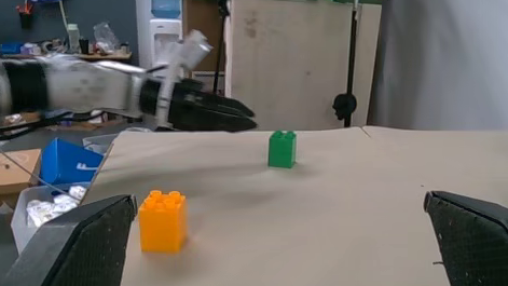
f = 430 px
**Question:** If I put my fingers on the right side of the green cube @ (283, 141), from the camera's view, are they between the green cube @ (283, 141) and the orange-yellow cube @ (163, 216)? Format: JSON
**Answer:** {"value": "no"}

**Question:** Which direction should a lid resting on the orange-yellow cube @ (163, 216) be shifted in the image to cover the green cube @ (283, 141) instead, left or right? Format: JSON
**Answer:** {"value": "right"}

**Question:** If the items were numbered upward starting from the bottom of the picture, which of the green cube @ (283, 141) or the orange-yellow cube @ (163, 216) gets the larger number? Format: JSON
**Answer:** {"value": "the green cube"}

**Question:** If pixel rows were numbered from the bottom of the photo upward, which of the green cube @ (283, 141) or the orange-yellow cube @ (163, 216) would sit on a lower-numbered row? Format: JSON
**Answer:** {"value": "the orange-yellow cube"}

